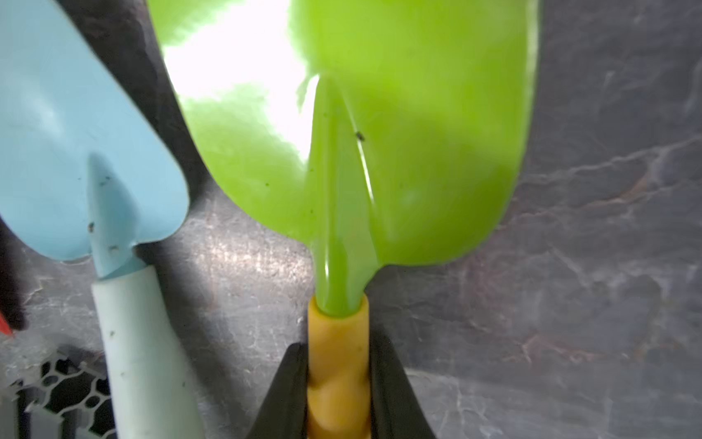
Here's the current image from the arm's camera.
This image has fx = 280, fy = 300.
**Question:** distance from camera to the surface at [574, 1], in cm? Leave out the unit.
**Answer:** 6.4

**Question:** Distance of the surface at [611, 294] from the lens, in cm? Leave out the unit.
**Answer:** 8.6

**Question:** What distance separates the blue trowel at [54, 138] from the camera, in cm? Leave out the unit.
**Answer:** 8.5

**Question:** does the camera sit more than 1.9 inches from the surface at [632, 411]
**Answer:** yes

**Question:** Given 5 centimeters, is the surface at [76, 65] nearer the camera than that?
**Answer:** no

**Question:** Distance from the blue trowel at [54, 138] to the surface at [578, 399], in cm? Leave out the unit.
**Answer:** 19.2

